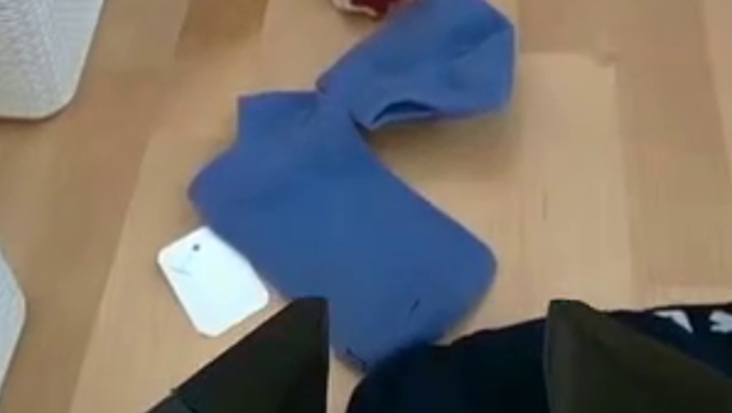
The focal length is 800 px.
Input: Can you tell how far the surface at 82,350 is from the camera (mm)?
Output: 341 mm
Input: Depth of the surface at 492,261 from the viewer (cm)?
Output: 34.1 cm
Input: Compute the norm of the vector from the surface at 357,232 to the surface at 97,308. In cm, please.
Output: 12.2 cm
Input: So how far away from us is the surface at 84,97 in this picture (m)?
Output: 0.422 m
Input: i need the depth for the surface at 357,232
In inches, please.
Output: 13.7 in
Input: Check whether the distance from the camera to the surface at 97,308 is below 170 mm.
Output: no
